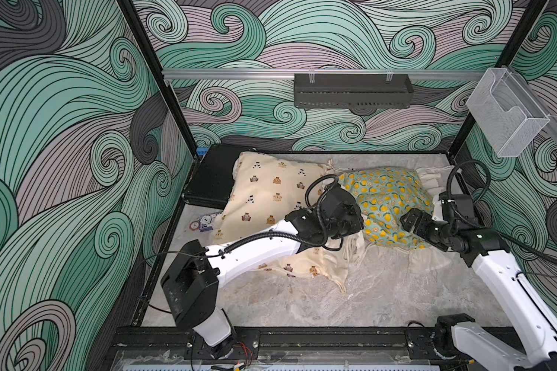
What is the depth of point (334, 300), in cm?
82.8
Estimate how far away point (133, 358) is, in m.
0.726
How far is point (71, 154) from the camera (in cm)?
63.7
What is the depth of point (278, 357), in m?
0.734
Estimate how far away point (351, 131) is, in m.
1.205
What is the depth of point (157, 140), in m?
0.991
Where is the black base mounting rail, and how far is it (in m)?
(279, 344), 0.762 m
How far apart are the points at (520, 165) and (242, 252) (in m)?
0.915
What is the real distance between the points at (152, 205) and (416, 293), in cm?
93.5
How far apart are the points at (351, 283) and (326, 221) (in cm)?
37.4
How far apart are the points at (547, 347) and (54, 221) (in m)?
0.943
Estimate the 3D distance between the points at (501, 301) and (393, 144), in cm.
85.3
